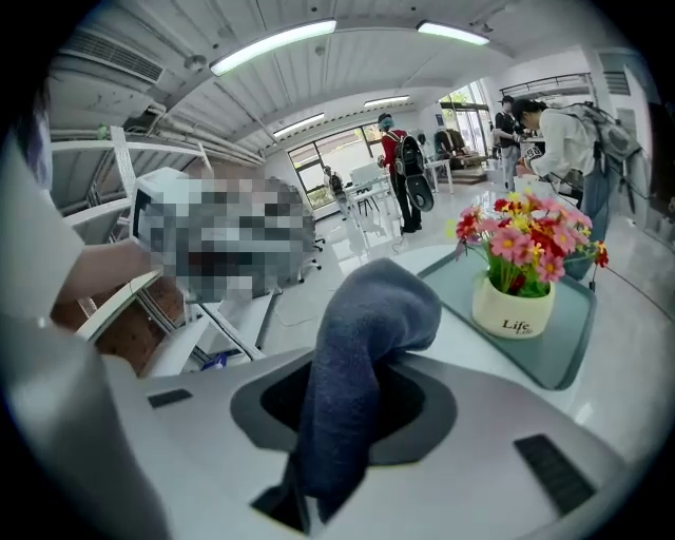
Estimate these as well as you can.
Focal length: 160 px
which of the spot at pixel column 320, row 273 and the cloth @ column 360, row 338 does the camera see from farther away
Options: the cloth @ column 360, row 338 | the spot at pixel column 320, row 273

the spot at pixel column 320, row 273

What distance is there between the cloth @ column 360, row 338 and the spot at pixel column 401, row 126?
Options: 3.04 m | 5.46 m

5.46 m

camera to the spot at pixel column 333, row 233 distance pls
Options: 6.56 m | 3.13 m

3.13 m

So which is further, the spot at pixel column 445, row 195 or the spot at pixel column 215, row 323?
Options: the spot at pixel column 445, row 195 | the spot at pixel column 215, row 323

the spot at pixel column 445, row 195

